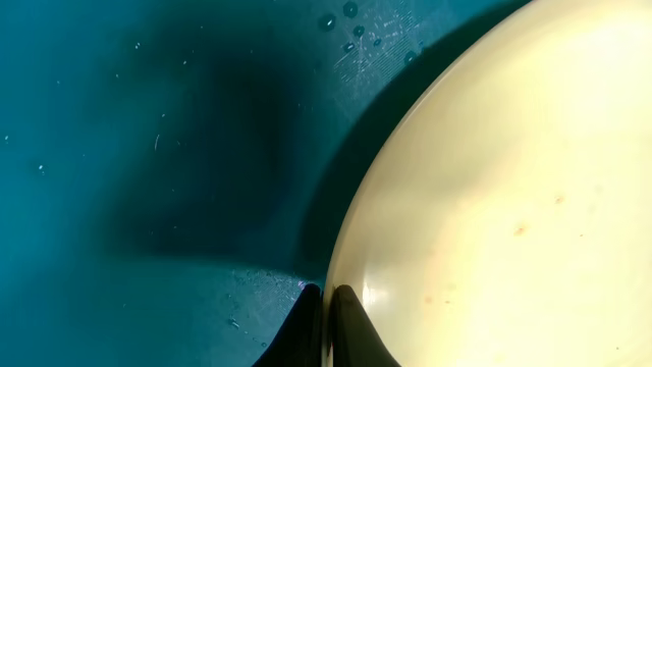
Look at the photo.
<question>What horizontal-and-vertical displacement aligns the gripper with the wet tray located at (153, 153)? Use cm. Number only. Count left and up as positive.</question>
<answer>(4.6, 4.1)</answer>
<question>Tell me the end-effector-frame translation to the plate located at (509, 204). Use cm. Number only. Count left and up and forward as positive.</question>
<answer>(-5.9, 2.0, 2.1)</answer>
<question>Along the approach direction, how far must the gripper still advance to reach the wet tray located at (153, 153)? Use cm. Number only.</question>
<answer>1.2</answer>
